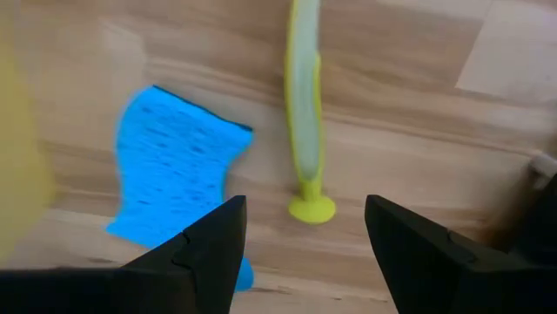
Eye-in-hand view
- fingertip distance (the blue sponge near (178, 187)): 3.8 inches.
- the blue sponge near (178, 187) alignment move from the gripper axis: 2.9 inches to the left, 0.9 inches down.
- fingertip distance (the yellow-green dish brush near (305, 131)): 2.4 inches.
